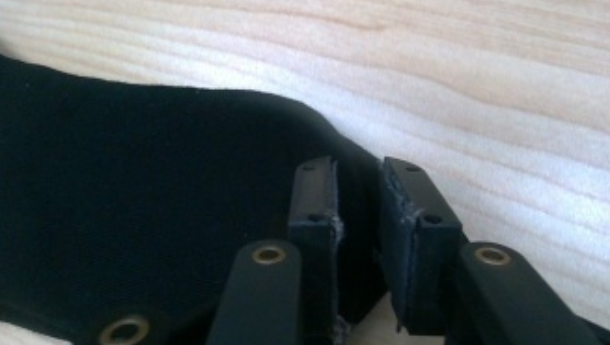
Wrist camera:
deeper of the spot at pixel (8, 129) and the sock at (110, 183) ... the spot at pixel (8, 129)
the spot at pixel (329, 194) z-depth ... 8.3 centimetres
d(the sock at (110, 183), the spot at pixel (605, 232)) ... 14.9 centimetres
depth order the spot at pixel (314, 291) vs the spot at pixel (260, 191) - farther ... the spot at pixel (260, 191)
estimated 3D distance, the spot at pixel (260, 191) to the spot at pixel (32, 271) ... 7.3 centimetres
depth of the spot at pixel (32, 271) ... 12.2 centimetres
